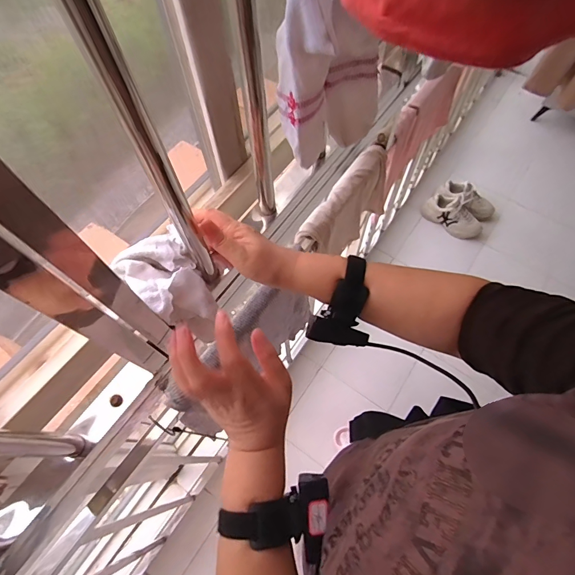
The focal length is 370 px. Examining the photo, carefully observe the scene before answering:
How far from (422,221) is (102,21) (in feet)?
5.618

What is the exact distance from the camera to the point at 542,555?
0.184 m

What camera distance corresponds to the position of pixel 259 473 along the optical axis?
0.333 m

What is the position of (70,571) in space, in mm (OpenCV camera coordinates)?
(-545, 714, 919)

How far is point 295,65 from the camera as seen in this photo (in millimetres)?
361

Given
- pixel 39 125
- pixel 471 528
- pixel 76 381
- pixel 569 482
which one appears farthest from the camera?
pixel 76 381

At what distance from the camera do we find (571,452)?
8.06 inches

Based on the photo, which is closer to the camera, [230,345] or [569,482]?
[569,482]

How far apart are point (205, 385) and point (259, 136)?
0.258 m

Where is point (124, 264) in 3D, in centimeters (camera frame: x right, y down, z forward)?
(-18.0, -2.5, 40.5)

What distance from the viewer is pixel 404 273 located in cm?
39.7

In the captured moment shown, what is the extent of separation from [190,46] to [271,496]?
436 mm

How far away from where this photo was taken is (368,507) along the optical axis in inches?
11.07

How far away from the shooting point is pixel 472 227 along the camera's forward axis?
1.660 meters

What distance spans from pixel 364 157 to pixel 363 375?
897mm

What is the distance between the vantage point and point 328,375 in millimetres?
1480

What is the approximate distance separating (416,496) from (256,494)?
14.4cm

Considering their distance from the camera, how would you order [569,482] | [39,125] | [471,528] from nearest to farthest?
[569,482]
[471,528]
[39,125]

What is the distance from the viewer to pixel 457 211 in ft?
5.391

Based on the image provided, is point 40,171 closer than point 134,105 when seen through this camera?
No

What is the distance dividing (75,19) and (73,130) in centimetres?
14.5

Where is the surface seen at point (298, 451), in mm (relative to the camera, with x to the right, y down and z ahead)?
(38, 588, 1315)
